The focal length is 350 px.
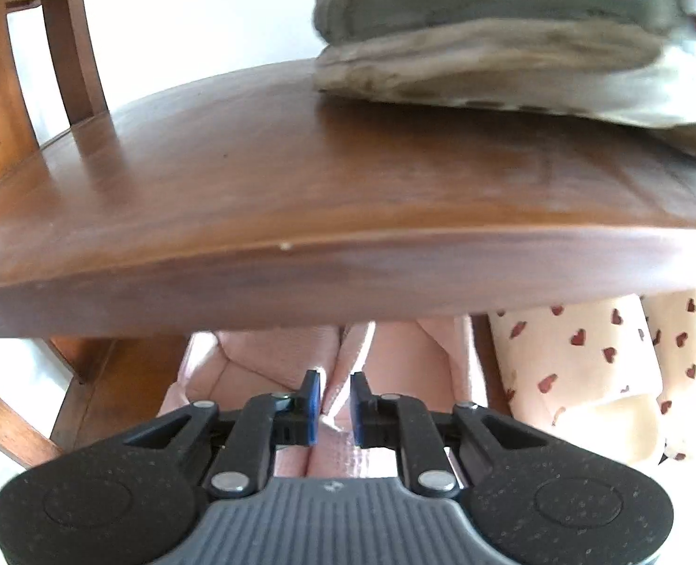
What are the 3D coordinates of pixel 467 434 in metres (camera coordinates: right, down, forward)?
(0.028, 0.034, 0.072)

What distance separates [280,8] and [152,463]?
45.1cm

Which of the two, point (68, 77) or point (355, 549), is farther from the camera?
point (68, 77)

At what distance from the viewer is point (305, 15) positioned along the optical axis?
327mm

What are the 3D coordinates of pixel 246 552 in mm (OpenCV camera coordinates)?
(-14, 37, 37)

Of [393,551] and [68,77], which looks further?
[68,77]

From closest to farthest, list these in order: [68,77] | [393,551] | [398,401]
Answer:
[393,551] → [398,401] → [68,77]

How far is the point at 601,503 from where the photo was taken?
0.132 ft

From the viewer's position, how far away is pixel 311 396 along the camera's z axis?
0.100 m

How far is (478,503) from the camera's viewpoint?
47 mm

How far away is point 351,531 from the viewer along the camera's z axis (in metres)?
0.042

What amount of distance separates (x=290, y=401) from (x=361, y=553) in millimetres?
60

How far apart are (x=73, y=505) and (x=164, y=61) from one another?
48.1 cm

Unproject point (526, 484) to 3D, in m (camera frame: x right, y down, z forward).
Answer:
(0.032, 0.035, 0.049)

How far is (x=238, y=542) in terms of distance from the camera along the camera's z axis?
0.126 feet

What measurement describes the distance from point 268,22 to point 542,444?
1.508ft

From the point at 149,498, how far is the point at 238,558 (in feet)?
0.066

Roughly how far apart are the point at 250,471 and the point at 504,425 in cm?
5.9

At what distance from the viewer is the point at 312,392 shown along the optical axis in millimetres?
104

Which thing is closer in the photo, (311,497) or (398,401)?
(311,497)

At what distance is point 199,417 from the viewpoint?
0.240 ft

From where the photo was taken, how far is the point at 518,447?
0.222 feet

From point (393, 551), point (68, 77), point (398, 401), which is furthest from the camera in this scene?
point (68, 77)
